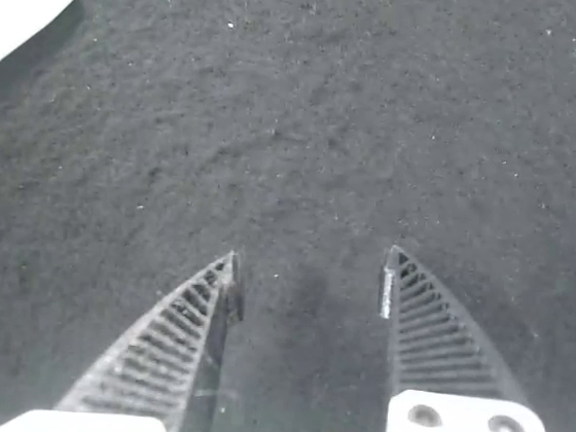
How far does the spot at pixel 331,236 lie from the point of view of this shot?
about 155 mm
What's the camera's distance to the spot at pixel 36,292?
about 145 mm
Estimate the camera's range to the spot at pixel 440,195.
about 162 mm
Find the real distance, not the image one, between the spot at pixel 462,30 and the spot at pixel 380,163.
about 65 mm
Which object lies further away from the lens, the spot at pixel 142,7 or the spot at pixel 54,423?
the spot at pixel 142,7
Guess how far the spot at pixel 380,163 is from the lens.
about 163 mm
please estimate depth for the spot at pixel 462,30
about 180 mm
